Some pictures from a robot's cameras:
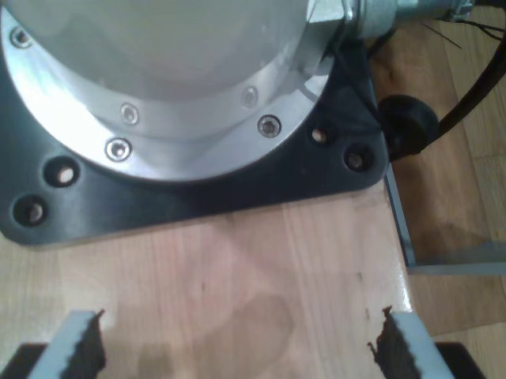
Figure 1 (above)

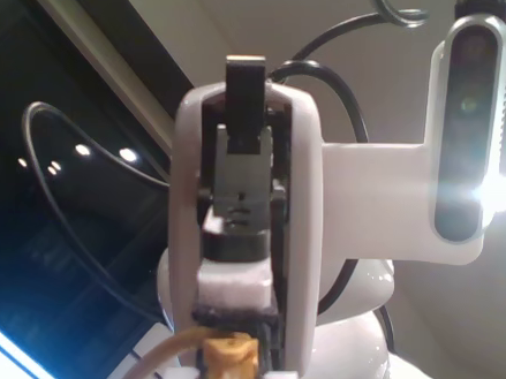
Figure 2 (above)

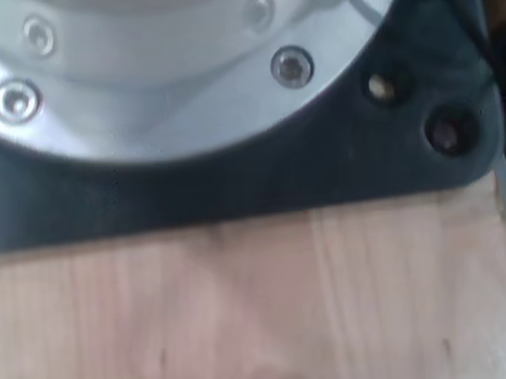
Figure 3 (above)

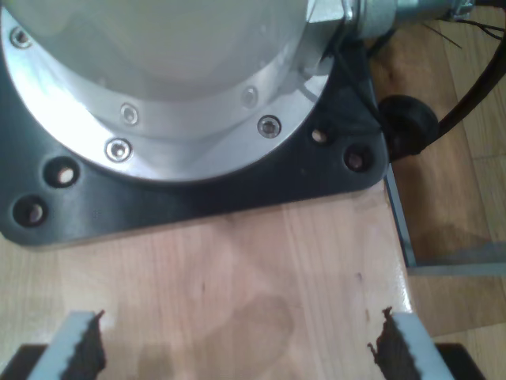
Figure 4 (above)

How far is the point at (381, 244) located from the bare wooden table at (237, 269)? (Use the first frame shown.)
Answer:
Approximately 5.7 cm.
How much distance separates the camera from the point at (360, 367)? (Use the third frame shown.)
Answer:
Approximately 18.4 cm.
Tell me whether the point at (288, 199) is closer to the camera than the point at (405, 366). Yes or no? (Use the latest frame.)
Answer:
No.
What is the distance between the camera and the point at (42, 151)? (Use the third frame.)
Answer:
Approximately 16.7 cm.
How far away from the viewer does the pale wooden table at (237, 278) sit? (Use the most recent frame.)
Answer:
Approximately 18.1 cm.
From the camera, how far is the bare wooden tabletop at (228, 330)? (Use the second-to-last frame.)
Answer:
Approximately 18.2 cm.
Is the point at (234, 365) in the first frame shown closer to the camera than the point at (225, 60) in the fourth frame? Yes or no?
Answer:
No.
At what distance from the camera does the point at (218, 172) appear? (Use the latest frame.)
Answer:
Approximately 16.6 cm.
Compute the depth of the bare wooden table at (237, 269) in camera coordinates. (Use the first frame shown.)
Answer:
Approximately 18.2 cm.
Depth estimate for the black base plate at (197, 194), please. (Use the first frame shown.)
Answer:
Approximately 16.7 cm.
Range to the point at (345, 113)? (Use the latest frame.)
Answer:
Approximately 19.1 cm.
